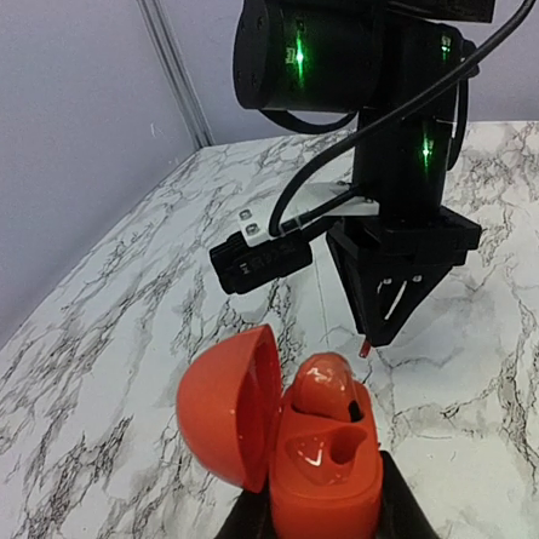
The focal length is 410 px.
(1) Suppose the earbud at [324, 384] and the lid switched positions. On which side of the earbud at [324, 384] would the lid then be, right or left?
Solution: right
(2) Going straight to the earbud at [324, 384] from the lid, does the wrist move toward the image's right or left side?
Solution: right
